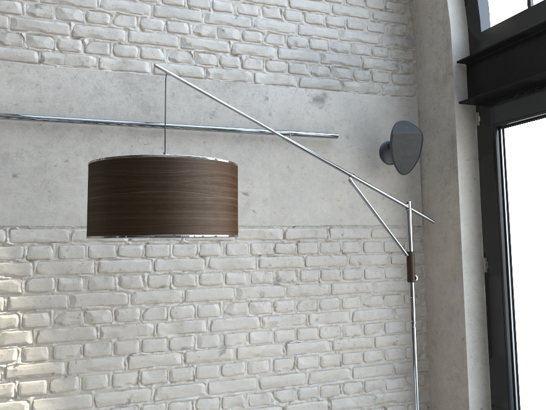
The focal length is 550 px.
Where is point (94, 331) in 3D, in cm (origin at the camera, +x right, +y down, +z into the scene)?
(-85, 60, 263)

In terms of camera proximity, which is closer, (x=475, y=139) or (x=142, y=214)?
(x=142, y=214)

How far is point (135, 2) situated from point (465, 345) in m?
2.51

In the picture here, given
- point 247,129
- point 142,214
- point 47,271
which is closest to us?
point 142,214

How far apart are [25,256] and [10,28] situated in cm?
109

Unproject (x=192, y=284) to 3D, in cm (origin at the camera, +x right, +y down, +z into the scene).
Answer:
(-41, 40, 281)

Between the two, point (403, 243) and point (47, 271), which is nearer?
point (47, 271)

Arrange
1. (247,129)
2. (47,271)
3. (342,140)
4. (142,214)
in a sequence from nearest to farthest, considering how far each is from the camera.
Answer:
(142,214) < (47,271) < (247,129) < (342,140)

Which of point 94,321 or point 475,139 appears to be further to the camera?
point 475,139

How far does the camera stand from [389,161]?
3.26 meters

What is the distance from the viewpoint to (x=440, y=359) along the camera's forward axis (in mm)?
3164

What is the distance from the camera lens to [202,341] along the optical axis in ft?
9.21

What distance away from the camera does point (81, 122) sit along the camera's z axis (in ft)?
8.60

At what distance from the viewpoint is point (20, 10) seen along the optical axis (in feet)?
8.54

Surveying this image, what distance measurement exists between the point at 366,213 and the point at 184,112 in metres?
1.19

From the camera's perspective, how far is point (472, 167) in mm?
3053

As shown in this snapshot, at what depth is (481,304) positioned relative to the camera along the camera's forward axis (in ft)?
9.88

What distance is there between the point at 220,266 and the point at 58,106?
113 cm

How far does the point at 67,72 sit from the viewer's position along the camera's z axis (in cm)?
266

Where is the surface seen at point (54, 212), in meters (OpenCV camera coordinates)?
(-1.04, 0.03, 2.60)

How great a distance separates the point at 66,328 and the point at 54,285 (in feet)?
0.69

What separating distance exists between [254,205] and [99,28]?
121cm

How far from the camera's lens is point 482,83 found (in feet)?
9.73
